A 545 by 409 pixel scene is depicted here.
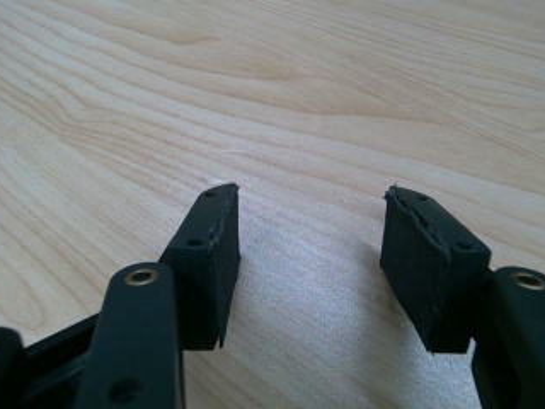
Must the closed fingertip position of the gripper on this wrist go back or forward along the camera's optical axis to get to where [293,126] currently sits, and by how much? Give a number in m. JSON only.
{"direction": "forward", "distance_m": 0.029}

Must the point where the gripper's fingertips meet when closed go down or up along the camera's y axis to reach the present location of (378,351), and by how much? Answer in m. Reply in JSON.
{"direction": "down", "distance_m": 0.031}

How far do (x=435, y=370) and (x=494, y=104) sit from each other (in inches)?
4.45

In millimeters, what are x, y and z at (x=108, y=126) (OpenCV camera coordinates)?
(-62, -29, 142)

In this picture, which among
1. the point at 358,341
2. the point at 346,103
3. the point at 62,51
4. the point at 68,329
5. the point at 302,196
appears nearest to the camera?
the point at 68,329

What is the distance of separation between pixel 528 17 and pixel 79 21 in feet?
0.756

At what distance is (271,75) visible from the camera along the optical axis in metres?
0.160

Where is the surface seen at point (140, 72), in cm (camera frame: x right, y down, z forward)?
(-5.7, -5.7, 16.1)

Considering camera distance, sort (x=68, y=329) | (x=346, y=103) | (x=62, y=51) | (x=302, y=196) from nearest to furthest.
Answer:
(x=68, y=329), (x=302, y=196), (x=346, y=103), (x=62, y=51)

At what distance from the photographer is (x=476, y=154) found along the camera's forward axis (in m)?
0.133

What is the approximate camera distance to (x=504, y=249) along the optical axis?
0.110 m

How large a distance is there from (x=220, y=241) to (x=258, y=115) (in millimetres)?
83

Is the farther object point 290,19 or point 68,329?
point 290,19

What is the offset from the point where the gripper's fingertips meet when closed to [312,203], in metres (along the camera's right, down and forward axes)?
(0.001, -0.007, 0.009)

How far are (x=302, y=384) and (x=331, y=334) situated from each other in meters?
0.014

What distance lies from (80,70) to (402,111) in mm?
138

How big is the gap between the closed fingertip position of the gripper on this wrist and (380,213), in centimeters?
2.4

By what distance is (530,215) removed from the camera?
0.118 metres

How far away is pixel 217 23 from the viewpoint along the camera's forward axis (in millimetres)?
185

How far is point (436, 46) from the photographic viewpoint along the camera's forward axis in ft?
0.566

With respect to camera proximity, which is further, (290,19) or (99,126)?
(290,19)

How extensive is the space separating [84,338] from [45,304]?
0.149ft

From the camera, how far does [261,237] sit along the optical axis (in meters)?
0.114

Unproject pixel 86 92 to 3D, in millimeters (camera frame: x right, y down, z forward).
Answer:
(-77, -46, 154)

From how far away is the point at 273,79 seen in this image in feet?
0.520

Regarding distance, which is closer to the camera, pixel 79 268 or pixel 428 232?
pixel 428 232

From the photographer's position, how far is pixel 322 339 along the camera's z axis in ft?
0.314
